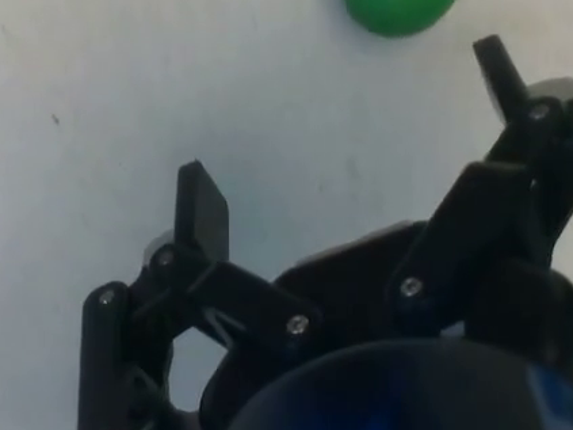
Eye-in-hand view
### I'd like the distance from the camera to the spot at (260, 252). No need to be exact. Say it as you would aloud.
forty centimetres

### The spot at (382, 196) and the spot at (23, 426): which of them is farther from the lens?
the spot at (23, 426)

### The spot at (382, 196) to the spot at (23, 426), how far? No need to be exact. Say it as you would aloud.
twenty-six centimetres

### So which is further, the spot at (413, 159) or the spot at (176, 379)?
the spot at (176, 379)

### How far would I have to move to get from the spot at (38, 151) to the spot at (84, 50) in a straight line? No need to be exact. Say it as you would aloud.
six centimetres

